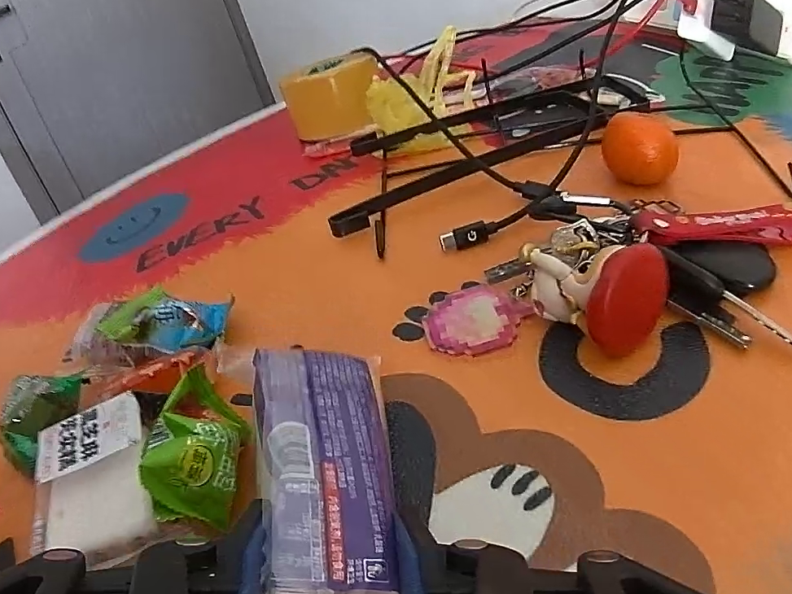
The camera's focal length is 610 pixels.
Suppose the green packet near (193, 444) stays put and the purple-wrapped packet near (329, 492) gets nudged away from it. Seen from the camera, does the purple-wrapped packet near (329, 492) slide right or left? Right
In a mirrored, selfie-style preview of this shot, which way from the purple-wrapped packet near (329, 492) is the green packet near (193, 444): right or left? Right
